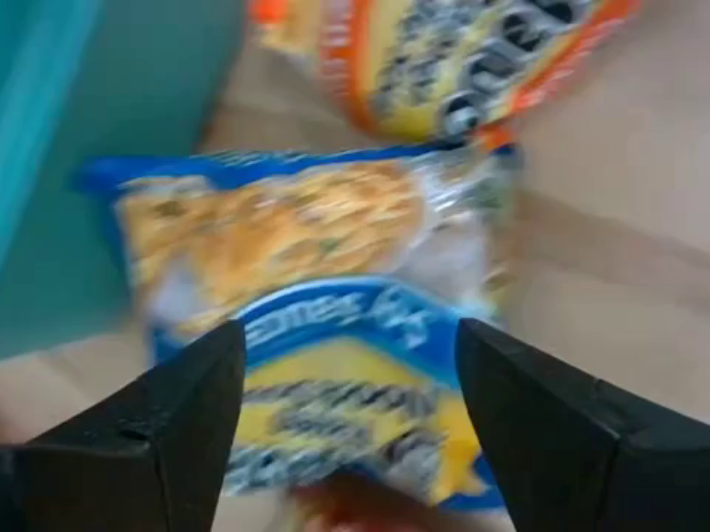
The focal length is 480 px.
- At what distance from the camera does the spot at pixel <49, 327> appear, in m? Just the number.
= 0.154
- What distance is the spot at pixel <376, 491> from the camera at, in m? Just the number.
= 0.155
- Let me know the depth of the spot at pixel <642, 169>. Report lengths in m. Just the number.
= 0.152
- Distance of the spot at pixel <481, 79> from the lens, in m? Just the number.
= 0.130
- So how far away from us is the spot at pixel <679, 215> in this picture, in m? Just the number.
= 0.148
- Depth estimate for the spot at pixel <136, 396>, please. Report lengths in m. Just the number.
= 0.068
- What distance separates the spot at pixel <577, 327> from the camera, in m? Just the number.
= 0.153
